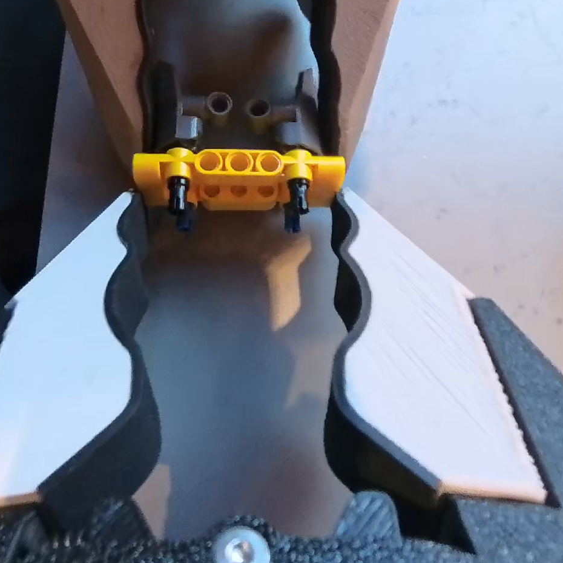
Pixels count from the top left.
Please give distance of point (x=196, y=378) from point (x=389, y=294). Answer in cm. Number only.
=> 7.2
Depth reading at point (x=490, y=356) in cm? Number only.
=> 8.5
Tell me the distance from the camera to point (x=389, y=294). Answer in cm. Number only.
=> 9.7
camera-to-point (x=490, y=89) minus camera-to-point (x=196, y=378) in cm? Number only.
=> 3.0
Give the depth of point (x=74, y=389) relative to the camera. Answer in cm. Number only.
=> 7.4
How far apart are point (x=490, y=89) and point (x=490, y=356) in real space, point to point in cm? Number only.
=> 12.9
Which of these two is further from the camera: point (x=141, y=172), point (x=414, y=23)?
=> point (x=414, y=23)
